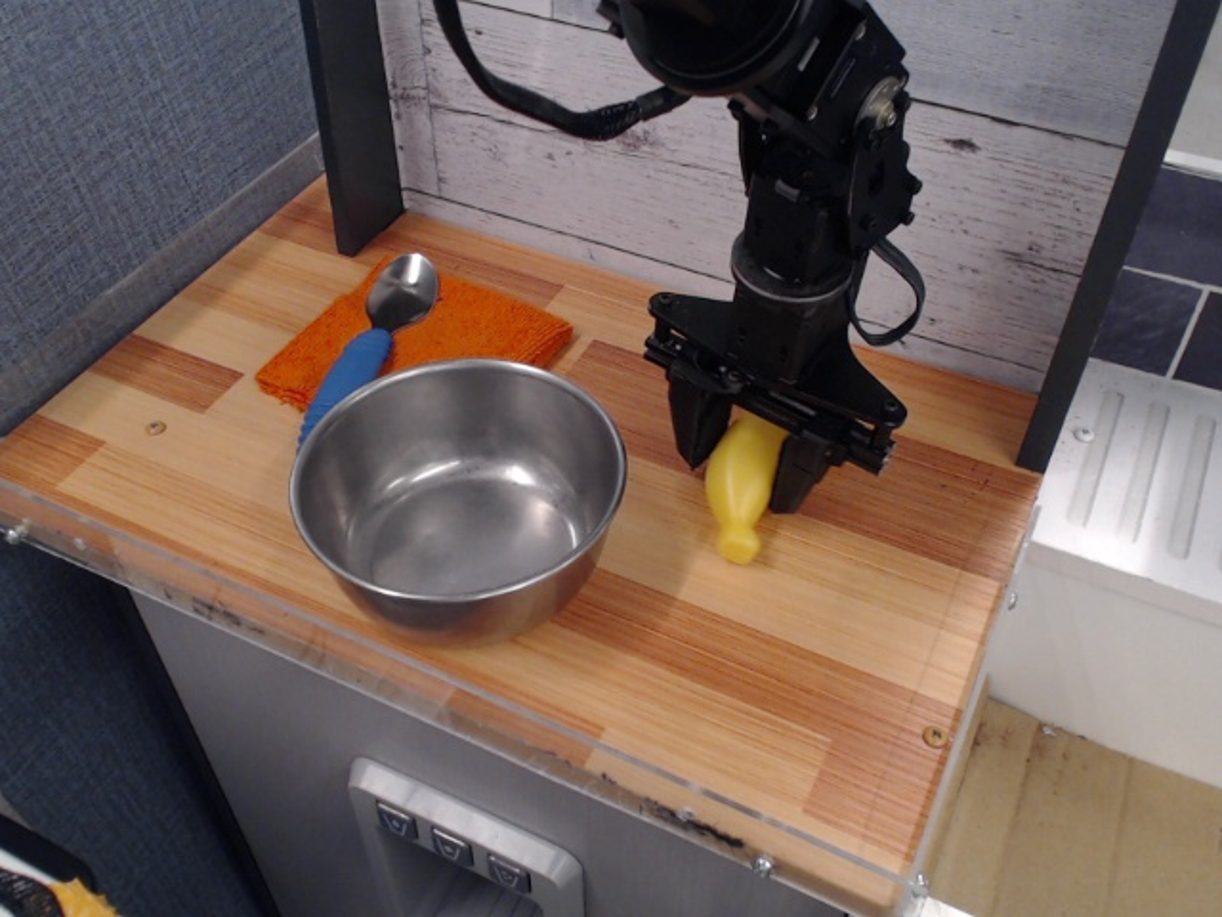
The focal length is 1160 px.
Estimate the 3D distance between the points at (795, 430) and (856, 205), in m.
0.10
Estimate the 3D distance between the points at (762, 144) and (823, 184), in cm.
2.6
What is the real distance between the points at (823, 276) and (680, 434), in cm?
10.4
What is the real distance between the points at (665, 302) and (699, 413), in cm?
4.4
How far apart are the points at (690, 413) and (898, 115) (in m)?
0.15
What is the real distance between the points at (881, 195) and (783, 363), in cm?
7.1
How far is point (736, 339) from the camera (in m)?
0.41
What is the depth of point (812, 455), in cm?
41.6
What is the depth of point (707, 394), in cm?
43.4
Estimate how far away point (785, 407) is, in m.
0.42
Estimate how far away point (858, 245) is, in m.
0.36
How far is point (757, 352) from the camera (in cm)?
40.4
